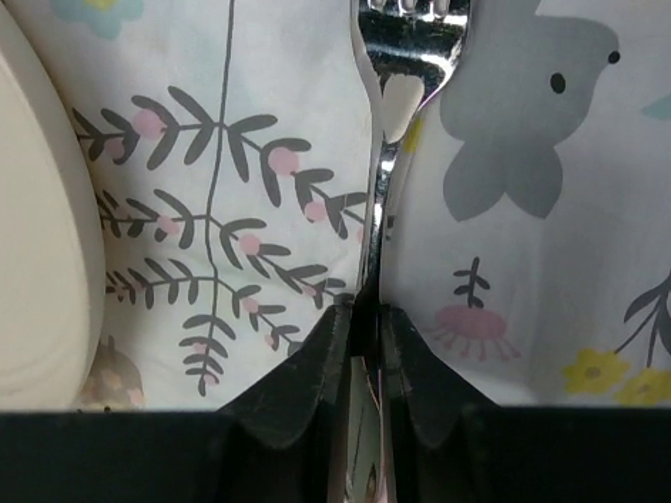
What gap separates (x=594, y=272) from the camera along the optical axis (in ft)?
0.406

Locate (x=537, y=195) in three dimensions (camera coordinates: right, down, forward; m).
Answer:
(0.045, -0.012, 0.121)

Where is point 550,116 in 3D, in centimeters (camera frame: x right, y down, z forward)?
(4.5, -2.8, 11.3)

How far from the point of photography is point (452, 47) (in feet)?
0.361

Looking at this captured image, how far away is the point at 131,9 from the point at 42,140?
3.7cm

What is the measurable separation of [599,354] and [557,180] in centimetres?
4.5

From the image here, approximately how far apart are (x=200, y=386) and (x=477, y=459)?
15.6 cm

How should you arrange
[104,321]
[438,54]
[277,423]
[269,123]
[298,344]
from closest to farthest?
[277,423] < [438,54] < [269,123] < [298,344] < [104,321]

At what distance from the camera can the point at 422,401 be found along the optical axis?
83 millimetres

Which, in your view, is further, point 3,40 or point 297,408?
point 3,40

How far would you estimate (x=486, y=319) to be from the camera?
0.138 metres

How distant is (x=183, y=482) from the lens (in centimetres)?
3.5

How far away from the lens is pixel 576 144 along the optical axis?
114 mm

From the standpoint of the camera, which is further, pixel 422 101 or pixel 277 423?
pixel 422 101

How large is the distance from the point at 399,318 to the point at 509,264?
2.9 centimetres

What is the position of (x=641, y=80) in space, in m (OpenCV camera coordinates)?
(0.060, -0.033, 0.105)

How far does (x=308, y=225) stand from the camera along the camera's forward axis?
0.143 meters

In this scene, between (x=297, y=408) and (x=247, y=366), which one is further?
(x=247, y=366)

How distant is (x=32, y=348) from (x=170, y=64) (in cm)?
11.3

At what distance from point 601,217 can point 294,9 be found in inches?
3.18

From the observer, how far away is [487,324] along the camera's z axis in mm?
138

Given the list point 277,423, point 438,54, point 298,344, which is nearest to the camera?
point 277,423

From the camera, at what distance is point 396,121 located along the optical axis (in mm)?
119
